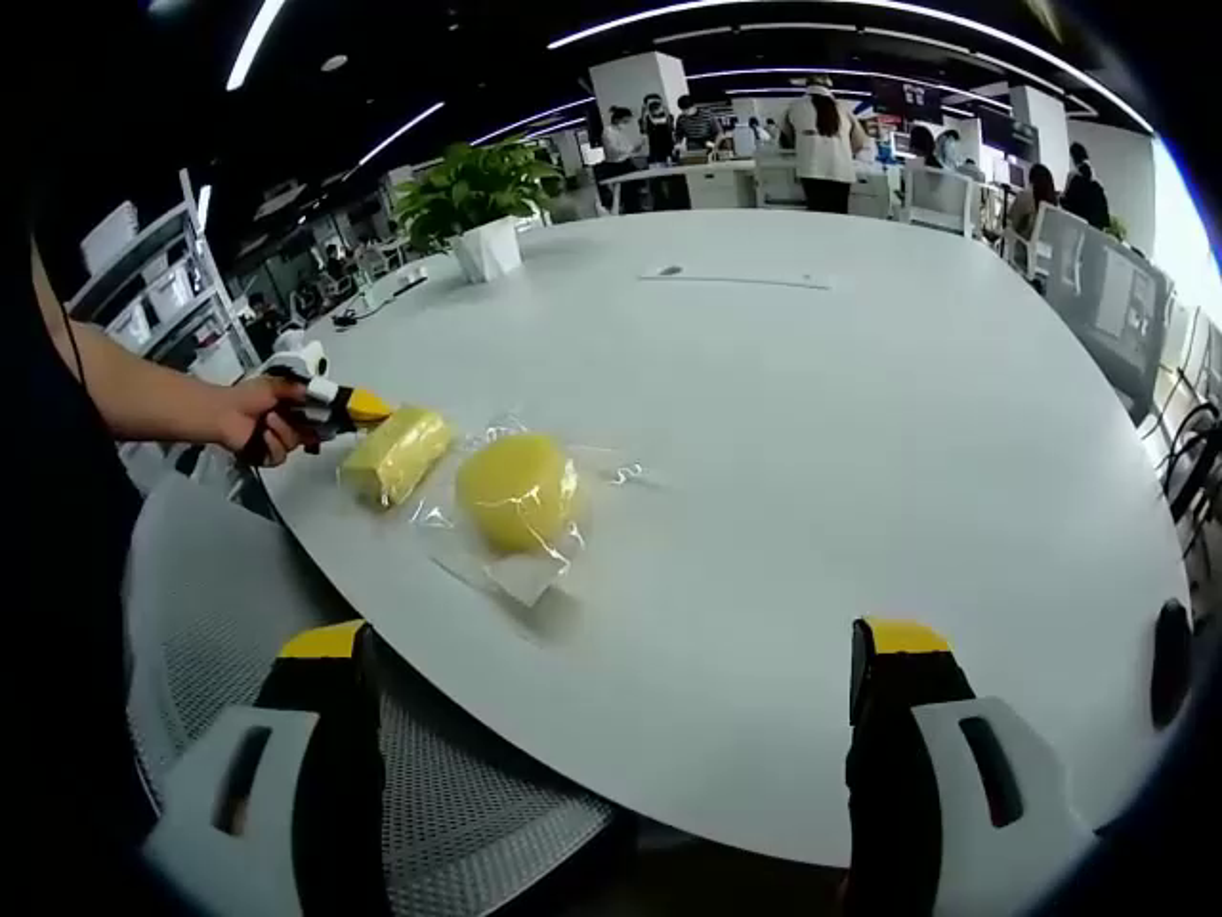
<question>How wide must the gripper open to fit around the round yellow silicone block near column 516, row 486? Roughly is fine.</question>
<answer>7 centimetres</answer>
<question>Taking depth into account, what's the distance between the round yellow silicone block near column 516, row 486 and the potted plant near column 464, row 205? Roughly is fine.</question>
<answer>70 centimetres</answer>
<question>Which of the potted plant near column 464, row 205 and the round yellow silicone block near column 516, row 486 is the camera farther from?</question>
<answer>the potted plant</answer>
